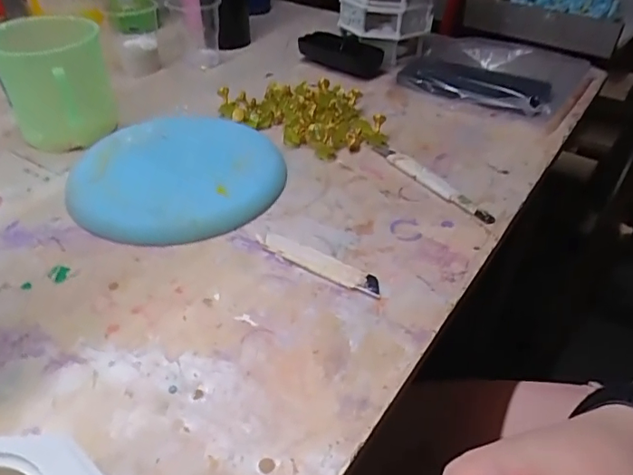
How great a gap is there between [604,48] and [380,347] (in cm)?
68.9

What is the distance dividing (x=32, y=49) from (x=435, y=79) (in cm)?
42.7

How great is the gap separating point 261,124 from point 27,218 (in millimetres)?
236

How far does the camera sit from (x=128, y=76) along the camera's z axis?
62.1cm

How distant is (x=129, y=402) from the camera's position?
0.28 metres

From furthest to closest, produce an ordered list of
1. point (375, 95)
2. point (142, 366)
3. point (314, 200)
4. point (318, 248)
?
point (375, 95) → point (314, 200) → point (318, 248) → point (142, 366)

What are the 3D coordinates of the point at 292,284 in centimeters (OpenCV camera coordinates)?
(-1.7, 3.3, 36.0)

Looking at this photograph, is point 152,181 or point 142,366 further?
point 152,181

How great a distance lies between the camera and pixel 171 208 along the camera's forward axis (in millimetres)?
394

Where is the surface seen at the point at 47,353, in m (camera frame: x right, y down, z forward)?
(-0.163, 0.070, 0.308)

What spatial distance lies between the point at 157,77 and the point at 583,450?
0.61 metres

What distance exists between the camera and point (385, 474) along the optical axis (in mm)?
415

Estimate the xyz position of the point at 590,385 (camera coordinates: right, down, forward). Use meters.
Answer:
(0.236, 0.127, 0.441)

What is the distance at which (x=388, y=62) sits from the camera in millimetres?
682

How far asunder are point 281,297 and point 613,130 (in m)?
0.83

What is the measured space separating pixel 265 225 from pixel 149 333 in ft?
0.43

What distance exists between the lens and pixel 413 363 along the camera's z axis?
306 millimetres

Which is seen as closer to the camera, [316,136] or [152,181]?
[152,181]

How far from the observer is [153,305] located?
33.8 centimetres

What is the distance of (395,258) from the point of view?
15.03 inches

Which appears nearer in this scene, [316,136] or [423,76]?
[316,136]

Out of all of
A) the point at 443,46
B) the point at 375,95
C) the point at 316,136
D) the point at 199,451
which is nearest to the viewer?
the point at 199,451

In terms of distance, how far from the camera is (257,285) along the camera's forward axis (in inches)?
14.01
